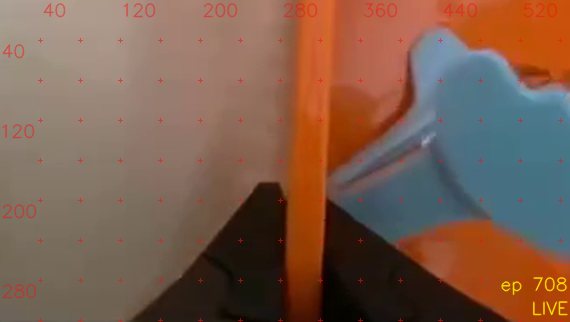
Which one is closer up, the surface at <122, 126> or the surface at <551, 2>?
The surface at <122, 126>

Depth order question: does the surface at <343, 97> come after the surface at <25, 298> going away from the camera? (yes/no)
Yes

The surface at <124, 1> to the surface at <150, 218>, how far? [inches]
Approximately 1.8 inches

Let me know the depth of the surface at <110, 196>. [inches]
Approximately 4.5 inches

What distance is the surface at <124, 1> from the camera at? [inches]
Approximately 4.4 inches

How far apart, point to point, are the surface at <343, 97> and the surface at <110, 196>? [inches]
Approximately 2.2 inches

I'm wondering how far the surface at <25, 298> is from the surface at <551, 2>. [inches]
Approximately 5.4 inches

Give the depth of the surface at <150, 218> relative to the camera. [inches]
Approximately 4.7 inches

